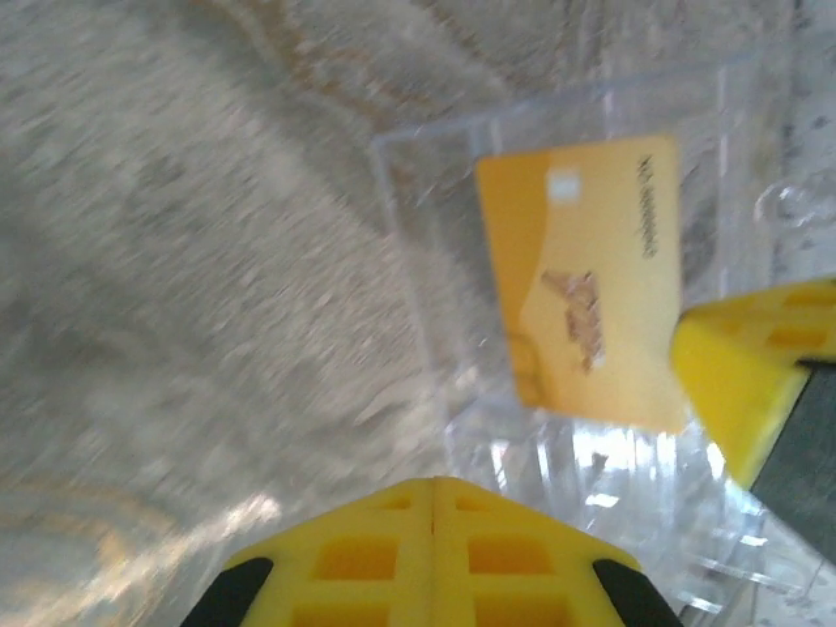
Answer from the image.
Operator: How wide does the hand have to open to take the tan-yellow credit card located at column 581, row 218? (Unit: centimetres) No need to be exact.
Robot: Roughly 6 centimetres.
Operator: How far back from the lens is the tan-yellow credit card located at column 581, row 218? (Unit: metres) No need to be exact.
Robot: Close to 0.14 metres.
